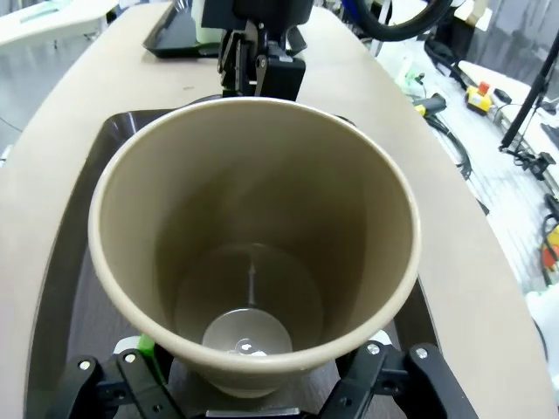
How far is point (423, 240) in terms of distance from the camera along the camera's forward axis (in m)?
0.293

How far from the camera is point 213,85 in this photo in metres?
0.425

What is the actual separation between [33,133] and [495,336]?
1.922 ft

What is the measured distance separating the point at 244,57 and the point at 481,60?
4028 millimetres

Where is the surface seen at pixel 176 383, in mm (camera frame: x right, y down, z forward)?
(-65, 113, 186)

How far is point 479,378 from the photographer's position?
20.5cm

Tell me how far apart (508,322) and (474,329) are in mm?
51

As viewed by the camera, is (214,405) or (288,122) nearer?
(288,122)

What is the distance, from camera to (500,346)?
0.224 metres

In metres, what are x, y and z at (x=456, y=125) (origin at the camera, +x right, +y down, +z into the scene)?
(0.504, -0.251, 0.747)

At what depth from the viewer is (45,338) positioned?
172 millimetres

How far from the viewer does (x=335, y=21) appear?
2.377 feet

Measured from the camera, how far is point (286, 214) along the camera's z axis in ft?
0.508

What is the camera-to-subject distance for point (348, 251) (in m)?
0.131

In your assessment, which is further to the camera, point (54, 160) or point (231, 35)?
point (54, 160)

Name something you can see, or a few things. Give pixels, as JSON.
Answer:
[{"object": "tan cup", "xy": [253, 236]}]

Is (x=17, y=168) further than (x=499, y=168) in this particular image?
No
